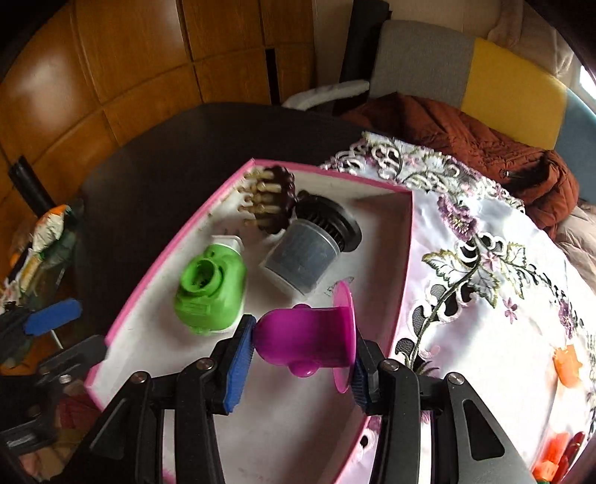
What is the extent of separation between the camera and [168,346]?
0.513 feet

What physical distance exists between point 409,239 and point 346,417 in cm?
13.9

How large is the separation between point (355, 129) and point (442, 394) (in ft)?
1.36

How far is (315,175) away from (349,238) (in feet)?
0.35

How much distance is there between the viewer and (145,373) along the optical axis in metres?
0.07

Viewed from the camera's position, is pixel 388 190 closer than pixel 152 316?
No

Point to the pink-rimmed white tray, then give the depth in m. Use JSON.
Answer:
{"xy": [404, 268], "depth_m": 0.153}

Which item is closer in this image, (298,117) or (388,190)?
(388,190)

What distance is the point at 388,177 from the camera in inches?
10.29

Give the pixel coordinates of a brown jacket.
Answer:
(484, 137)

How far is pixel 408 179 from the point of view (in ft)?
0.85

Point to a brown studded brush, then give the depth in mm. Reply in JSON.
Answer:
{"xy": [270, 199], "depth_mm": 183}

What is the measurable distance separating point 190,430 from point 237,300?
108 mm

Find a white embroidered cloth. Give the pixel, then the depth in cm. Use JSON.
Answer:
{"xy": [484, 298], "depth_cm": 15.7}

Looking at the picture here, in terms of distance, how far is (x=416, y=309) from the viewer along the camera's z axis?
165 millimetres

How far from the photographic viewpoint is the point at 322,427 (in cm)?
11.9

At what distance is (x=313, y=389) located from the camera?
135 millimetres

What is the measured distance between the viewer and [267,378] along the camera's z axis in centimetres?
14.2

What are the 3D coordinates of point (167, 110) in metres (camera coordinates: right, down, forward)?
(-0.493, -0.573, 0.634)

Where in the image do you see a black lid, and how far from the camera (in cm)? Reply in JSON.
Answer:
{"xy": [349, 227], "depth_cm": 15.6}

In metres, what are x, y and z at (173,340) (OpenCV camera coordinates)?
(-0.101, 0.065, 0.159)
